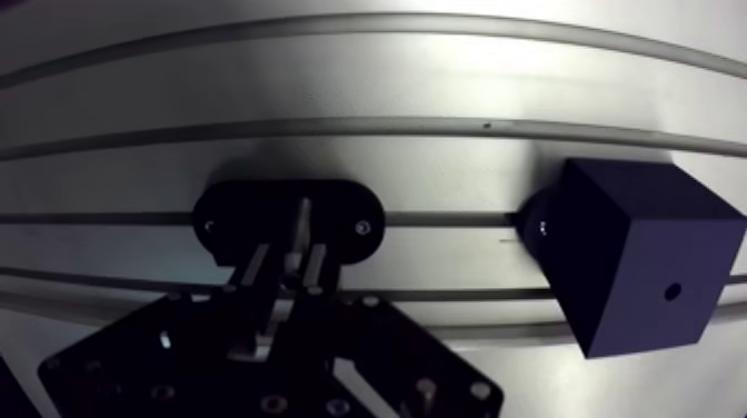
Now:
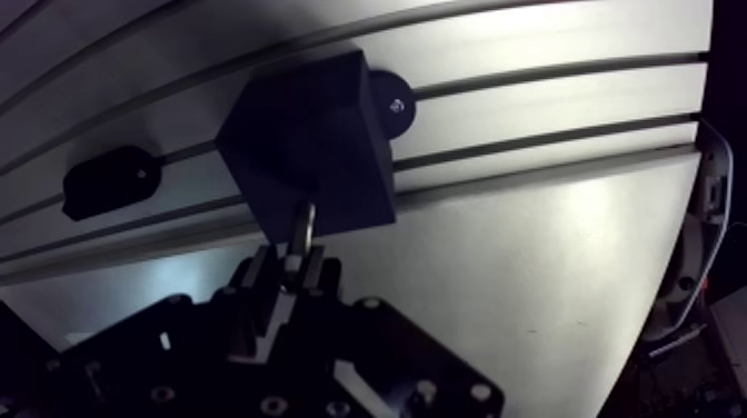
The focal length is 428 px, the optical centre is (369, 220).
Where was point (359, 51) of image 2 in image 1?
[675, 165]
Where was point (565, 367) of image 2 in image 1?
out of view
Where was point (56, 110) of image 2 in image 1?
[250, 84]
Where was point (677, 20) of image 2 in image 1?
out of view
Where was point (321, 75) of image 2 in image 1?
[670, 179]
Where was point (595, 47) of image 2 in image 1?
out of view
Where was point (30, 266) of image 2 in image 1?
[48, 295]
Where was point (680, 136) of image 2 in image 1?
out of view
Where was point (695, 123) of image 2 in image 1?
out of view
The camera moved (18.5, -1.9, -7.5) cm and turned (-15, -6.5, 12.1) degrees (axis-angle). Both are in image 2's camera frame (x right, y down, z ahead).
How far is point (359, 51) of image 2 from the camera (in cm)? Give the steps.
In image 1: (675, 165)
Lens distortion: too large to triangulate
Depth by eye: about 23.1 cm
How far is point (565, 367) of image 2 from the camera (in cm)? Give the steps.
In image 1: out of view, so can't triangulate
Depth by eye: about 46.3 cm
